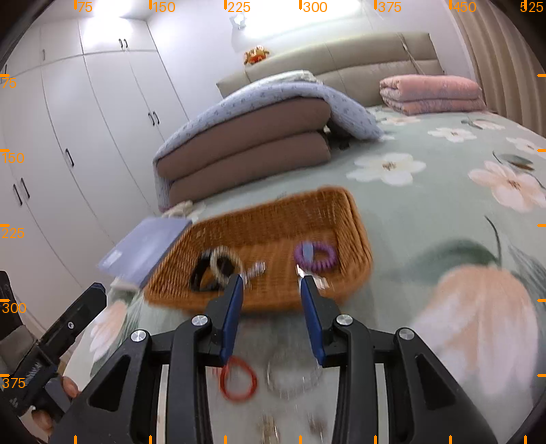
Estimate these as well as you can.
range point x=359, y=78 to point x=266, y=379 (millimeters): 1731
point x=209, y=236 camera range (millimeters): 375
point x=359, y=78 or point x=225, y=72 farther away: point x=225, y=72
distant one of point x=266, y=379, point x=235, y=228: point x=235, y=228
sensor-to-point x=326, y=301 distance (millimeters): 93
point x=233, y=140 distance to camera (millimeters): 602
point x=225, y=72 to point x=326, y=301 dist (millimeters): 2083
